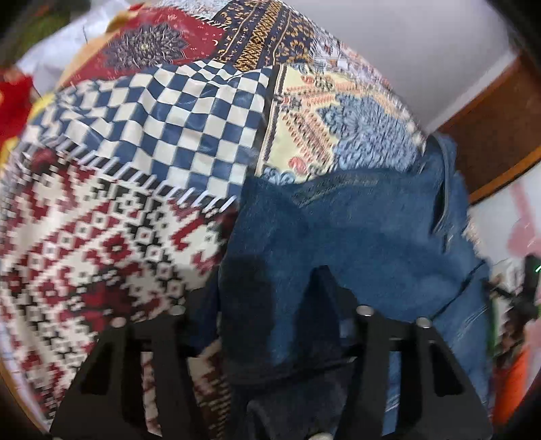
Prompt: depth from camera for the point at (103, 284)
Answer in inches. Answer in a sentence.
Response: The point at (103, 284) sits about 3.7 inches away.

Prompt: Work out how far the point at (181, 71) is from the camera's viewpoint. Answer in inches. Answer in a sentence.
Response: The depth is 5.0 inches.

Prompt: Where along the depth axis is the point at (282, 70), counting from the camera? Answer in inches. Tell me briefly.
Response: Depth: 6.7 inches.

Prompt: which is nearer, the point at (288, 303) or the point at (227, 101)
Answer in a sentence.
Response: The point at (288, 303) is nearer the lens.

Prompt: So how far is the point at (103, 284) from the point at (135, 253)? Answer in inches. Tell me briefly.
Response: Best guess: 1.2 inches.

